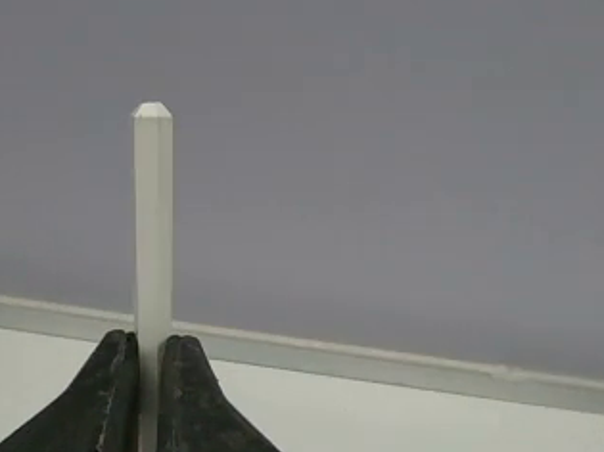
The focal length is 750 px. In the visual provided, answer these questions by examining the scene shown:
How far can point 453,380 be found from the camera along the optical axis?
2.127 feet

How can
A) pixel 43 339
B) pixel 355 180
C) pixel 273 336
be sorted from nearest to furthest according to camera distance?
pixel 355 180, pixel 43 339, pixel 273 336

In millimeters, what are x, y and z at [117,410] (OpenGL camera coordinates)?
(-26, -26, -102)

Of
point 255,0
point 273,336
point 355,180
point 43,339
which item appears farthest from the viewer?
point 273,336

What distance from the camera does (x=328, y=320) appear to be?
2.076 feet

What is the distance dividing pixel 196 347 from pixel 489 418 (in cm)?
53.0

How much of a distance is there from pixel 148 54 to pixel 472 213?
0.246m

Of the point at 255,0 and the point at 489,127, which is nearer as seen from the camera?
the point at 255,0

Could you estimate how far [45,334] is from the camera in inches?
22.84

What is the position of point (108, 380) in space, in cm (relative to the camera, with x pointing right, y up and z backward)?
(-3.0, -2.4, -11.3)

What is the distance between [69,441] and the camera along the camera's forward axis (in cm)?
8.7

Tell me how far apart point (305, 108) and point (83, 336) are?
27.2cm

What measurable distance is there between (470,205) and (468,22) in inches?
5.70

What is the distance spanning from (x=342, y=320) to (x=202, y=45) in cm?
28.4

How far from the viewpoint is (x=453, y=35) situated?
435 millimetres

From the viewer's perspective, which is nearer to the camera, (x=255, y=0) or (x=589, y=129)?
(x=255, y=0)

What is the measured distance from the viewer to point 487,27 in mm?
432

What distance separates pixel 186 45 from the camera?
435 mm

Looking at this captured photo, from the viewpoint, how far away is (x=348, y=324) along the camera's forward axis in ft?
2.082

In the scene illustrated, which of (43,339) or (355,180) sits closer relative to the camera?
(355,180)

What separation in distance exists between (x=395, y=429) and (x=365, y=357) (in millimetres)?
73

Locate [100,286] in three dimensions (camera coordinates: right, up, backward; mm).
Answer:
(-165, -49, -599)

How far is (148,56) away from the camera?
1.441 feet
